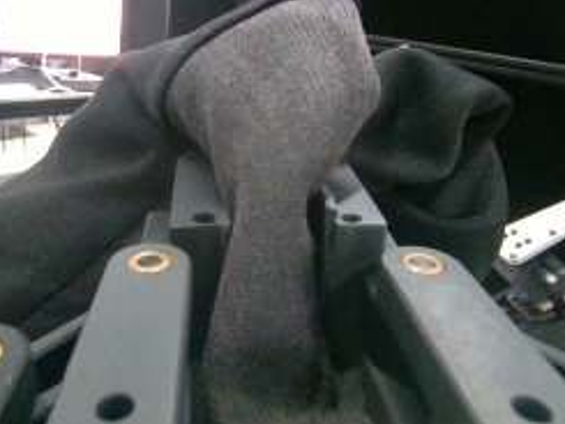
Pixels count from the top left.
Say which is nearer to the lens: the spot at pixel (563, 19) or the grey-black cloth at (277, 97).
grey-black cloth at (277, 97)
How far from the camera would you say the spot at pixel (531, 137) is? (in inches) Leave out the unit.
50.5
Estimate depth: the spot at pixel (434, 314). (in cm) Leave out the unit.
6.9
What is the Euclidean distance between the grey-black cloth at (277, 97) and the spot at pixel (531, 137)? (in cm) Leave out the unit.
134.2
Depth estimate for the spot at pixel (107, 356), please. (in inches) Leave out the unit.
2.2
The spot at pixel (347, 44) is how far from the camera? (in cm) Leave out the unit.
9.5
